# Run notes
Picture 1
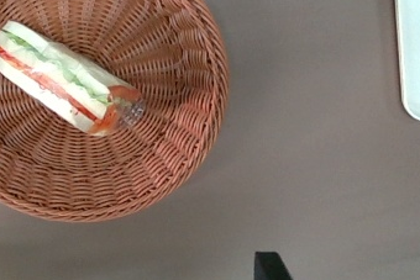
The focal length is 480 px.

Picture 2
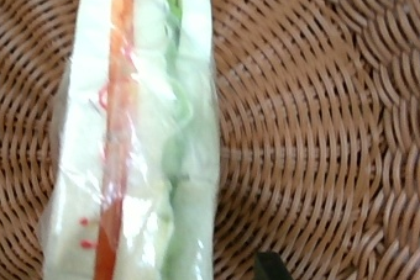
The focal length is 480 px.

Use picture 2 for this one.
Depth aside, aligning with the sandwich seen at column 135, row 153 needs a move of 0.9 centimetres to the right and 3.8 centimetres up.
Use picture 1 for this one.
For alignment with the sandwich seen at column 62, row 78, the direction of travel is left.
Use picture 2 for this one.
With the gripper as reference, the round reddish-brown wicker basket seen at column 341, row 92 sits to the right.
